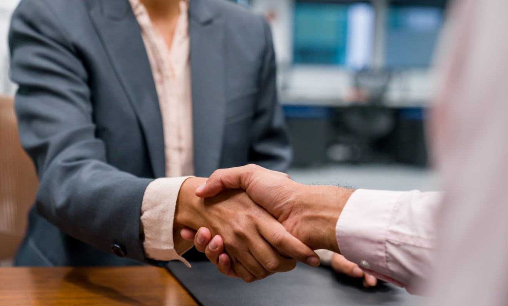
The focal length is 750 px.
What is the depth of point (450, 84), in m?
0.495
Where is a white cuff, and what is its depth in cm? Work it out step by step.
Location: (160, 218)
Edges: (159, 260), (163, 177)
Apparent size = √((163 − 159)² + (260 − 177)²) = 83 px
Real size ≈ 9.8 cm
Distance from the camera = focal length × real size ÷ apparent size = 750 × 9.8 ÷ 83 = 88.6 cm
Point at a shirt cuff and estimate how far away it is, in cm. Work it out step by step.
Location: (366, 228)
Edges: (365, 268), (368, 190)
Apparent size = √((368 − 365)² + (268 − 190)²) = 78 px
Real size ≈ 8.2 cm
Distance from the camera = focal length × real size ÷ apparent size = 750 × 8.2 ÷ 78 = 78.8 cm
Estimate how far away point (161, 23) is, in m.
1.187
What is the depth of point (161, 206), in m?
0.885
